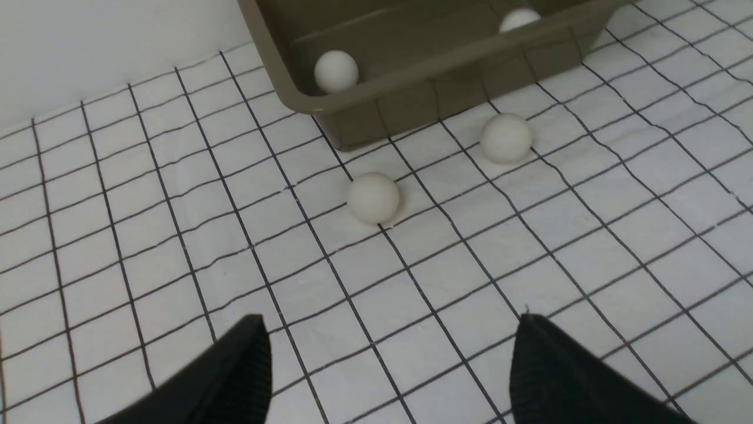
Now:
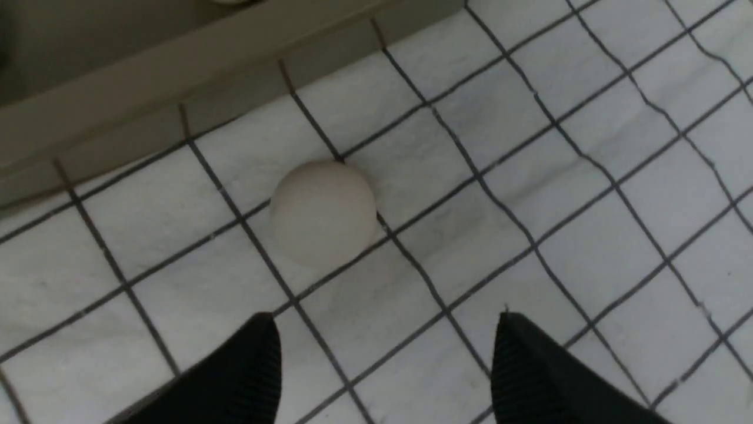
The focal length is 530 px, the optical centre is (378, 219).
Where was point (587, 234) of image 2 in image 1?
[655, 161]
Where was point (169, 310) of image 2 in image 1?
[432, 182]
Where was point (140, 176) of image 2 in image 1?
[419, 133]
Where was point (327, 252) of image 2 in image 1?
[507, 154]
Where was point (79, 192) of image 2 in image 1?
[393, 139]
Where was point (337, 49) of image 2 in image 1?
[513, 74]
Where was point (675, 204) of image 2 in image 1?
[714, 148]
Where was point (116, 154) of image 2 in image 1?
[415, 116]
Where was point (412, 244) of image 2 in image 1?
[551, 162]
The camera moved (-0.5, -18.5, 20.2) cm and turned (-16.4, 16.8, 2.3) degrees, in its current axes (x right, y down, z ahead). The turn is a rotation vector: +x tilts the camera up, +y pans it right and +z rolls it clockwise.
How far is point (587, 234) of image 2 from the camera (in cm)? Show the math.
In image 1: (655, 161)
Lens distortion: small
Without the rotation = (655, 161) rotated by (16.4, -16.8, -2.3) degrees = (486, 4)
Disparity in y = 4 - 234 = -230 px
Pixels from centre = 4 - 219 = -215 px
Depth = (focal length · move down - pixels from centre · move ahead) / disparity = (530 · (-18.5) - (-215) · 20.2) / (-230) = (-9805 - (-4343)) / (-230) = -5462 / (-230) = 23.7 cm
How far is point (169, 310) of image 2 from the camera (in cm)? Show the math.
In image 1: (432, 182)
Lens distortion: small
Without the rotation = (432, 182) rotated by (16.4, -16.8, -2.3) degrees = (268, 20)
Disparity in y = 20 - 310 = -290 px
Pixels from centre = 20 - 219 = -199 px
Depth = (focal length · move down - pixels from centre · move ahead) / disparity = (530 · (-18.5) - (-199) · 20.2) / (-290) = (-9805 - (-4019.8)) / (-290) = -5785.2 / (-290) = 19.9 cm
